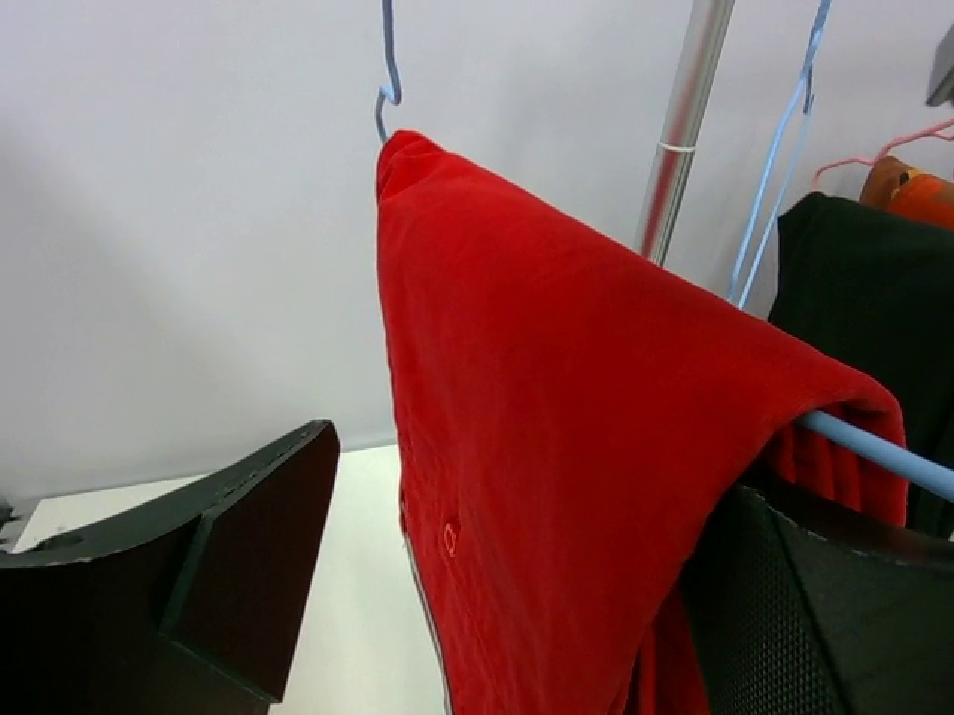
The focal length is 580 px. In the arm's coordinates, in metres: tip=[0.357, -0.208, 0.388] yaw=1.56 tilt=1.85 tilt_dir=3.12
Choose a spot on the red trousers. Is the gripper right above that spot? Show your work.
Red trousers: pixel (567, 447)
Spot straight below the gripper: (488, 433)
Gap right in the image ≈ 0.017 m
Gap up in the image ≈ -0.025 m
Image right, in the arm's axes = (cos(yaw), sin(yaw)) = (cos(1.56), sin(1.56)) = (0.011, 1.000)
Image up, in the arm's axes = (-sin(yaw), cos(yaw)) = (-1.000, 0.011)
Move = gap right * image right + gap up * image up = 0.017 * (0.011, 1.000) + (-0.025) * (-1.000, 0.011) = (0.025, 0.017) m
Goal = tip + move = (0.357, -0.208) + (0.025, 0.017) = (0.382, -0.191) m
Length of the move = sqrt(0.025^2 + 0.017^2) = 0.030 m
Lined up (within 0.02 m)? 0.030 >= 0.02, so no
